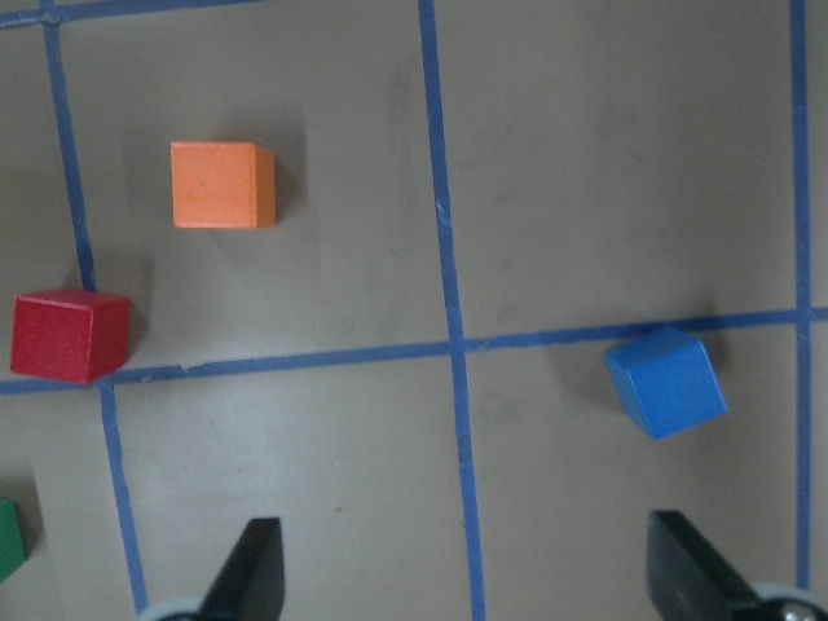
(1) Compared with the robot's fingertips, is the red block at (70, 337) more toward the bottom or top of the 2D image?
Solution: Top.
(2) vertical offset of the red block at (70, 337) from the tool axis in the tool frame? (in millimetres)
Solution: 22 millimetres up.
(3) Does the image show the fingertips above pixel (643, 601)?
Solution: Yes.
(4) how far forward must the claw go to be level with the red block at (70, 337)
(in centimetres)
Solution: 20.0 centimetres.
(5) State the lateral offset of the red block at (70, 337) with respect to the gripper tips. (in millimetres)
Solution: 221 millimetres to the left.
